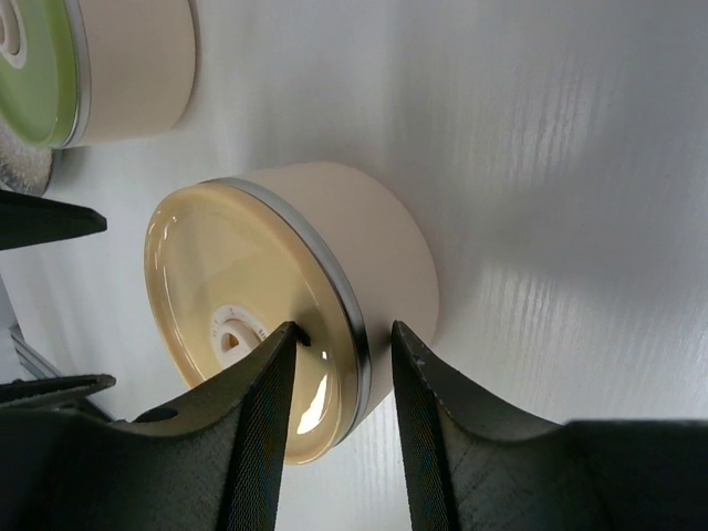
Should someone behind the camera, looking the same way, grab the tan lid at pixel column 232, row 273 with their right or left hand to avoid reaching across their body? Left
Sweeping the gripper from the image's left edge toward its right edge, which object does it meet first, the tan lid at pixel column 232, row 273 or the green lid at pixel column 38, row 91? The green lid
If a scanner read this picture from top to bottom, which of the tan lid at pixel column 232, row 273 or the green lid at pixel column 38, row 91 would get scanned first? The green lid
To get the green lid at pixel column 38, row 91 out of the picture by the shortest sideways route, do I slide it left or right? Left
